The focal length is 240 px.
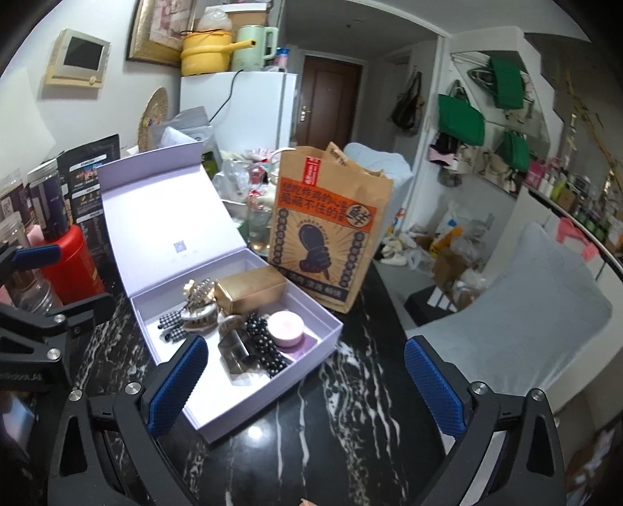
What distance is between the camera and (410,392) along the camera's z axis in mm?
286

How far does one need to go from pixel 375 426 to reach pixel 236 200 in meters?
0.513

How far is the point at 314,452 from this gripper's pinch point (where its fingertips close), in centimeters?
19.8

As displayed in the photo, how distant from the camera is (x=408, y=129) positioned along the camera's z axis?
174.1 centimetres

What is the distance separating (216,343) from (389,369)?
0.257 metres

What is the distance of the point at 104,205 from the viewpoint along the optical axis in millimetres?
303

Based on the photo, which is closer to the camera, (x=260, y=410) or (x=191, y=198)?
(x=260, y=410)

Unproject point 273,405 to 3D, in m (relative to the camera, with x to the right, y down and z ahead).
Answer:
(-0.041, 0.173, 0.259)

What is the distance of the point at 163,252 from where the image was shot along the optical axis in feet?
1.099

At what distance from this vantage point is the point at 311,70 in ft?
9.069

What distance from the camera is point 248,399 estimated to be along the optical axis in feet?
0.700

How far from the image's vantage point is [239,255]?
1.353 ft

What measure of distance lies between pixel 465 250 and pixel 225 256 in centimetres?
180.0

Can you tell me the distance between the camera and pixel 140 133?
46.0 centimetres

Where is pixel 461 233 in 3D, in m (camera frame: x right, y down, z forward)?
(1.283, -0.269, 1.675)

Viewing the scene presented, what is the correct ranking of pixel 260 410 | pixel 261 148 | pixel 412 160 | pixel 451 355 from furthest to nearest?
pixel 412 160
pixel 261 148
pixel 451 355
pixel 260 410

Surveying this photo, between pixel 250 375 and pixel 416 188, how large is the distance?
1.978m

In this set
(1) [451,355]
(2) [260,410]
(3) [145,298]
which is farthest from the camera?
(1) [451,355]

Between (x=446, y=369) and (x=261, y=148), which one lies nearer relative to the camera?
(x=446, y=369)

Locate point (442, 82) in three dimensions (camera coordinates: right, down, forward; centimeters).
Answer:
(104.3, -140.8, 120.8)

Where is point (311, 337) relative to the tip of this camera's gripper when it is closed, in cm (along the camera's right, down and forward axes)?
(0.6, 6.5, 20.0)

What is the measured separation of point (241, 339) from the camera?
11.01 inches

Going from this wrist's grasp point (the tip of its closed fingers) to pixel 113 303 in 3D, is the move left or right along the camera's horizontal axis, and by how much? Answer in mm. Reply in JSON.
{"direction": "left", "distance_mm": 124}

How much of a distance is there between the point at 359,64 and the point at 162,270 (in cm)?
401.1

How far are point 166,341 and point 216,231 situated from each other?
0.205 m

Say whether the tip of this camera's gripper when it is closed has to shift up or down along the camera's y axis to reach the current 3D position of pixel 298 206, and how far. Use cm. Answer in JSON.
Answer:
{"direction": "up", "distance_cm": 12.0}

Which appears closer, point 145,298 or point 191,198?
point 145,298
